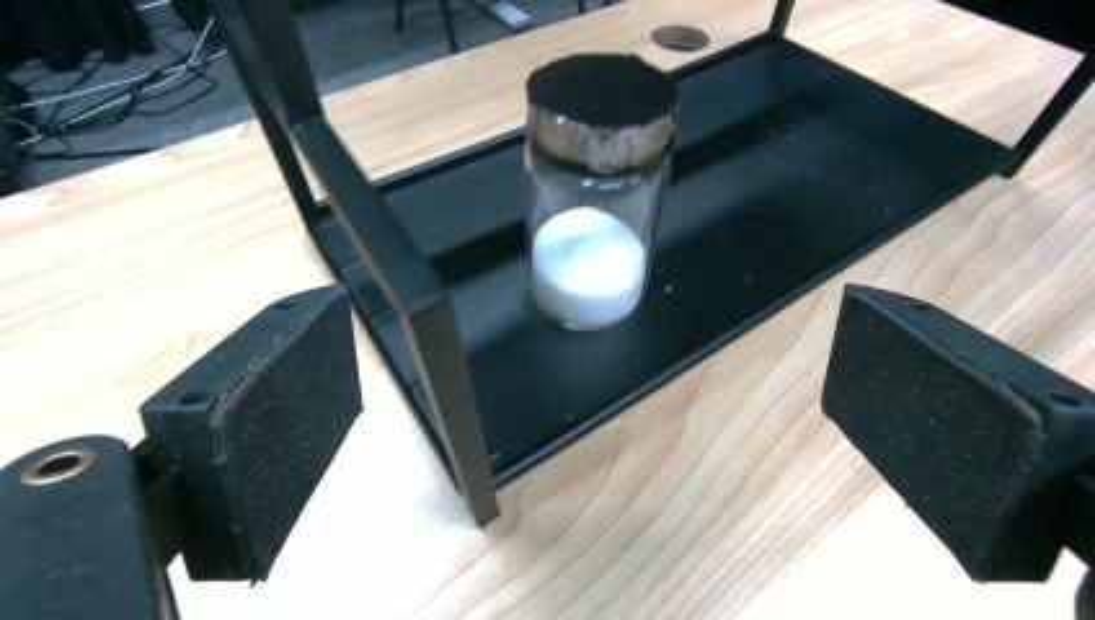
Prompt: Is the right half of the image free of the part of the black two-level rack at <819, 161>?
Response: no

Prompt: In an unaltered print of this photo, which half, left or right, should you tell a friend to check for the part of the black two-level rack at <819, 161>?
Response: right

